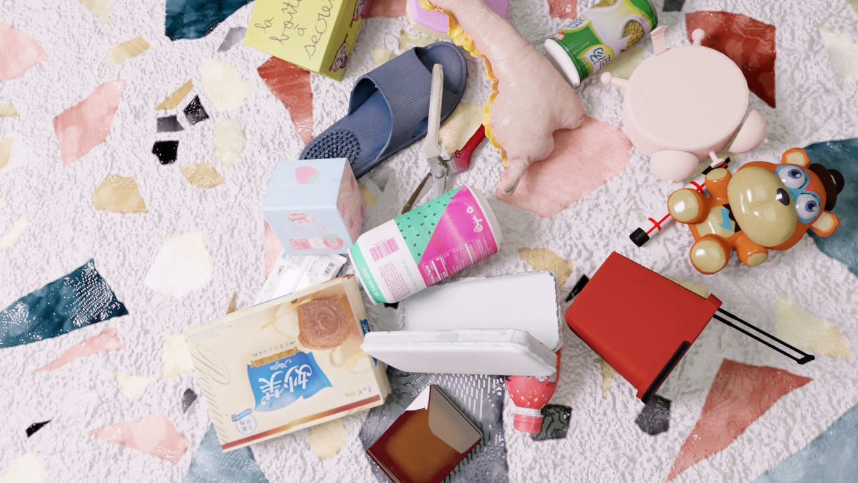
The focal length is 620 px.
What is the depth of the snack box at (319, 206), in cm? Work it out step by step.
Edges: (262, 207), (363, 207)
Actual span ≈ 12.3 cm
Span in pixels = 363 - 262 = 101 px
Depth = focal length × actual span / span in pixels = 620 × 12.3 / 101 = 75.5 cm
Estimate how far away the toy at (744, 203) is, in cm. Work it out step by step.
Edges: (691, 246), (844, 181)
Actual span ≈ 18.0 cm
Span in pixels = √((844 - 691)² + (246 - 181)²) = 166 px
Depth = focal length × actual span / span in pixels = 620 × 18.0 / 166 = 67.2 cm
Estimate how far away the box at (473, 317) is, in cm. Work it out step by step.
Edges: (363, 338), (560, 338)
Actual span ≈ 21.1 cm
Span in pixels = 560 - 363 = 197 px
Depth = focal length × actual span / span in pixels = 620 × 21.1 / 197 = 66.4 cm
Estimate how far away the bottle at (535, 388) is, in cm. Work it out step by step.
Edges: (558, 346), (529, 433)
Actual span ≈ 10.2 cm
Span in pixels = √((558 - 529)² + (433 - 346)²) = 92 px
Depth = focal length × actual span / span in pixels = 620 × 10.2 / 92 = 68.7 cm
